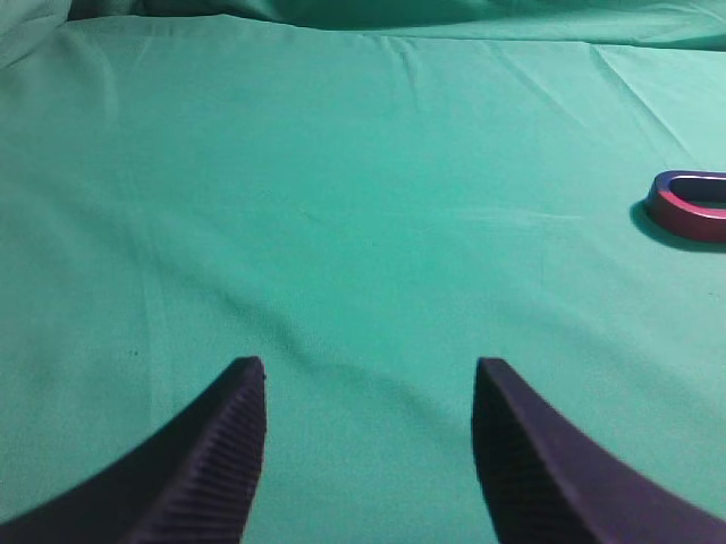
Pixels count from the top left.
Could you estimate how far point (x=176, y=464) is from the camera? Measure in cm. Round it. Write numbers in words.
eight centimetres
Estimate how far point (x=433, y=49) lies from point (x=352, y=171) in the physical scene. Measure in cm. Round it. Write numbers in words.
twenty-four centimetres
Find the distance between point (x=40, y=422) and the camera. Measure in cm. Round it. Write numbers in words.
twenty-two centimetres
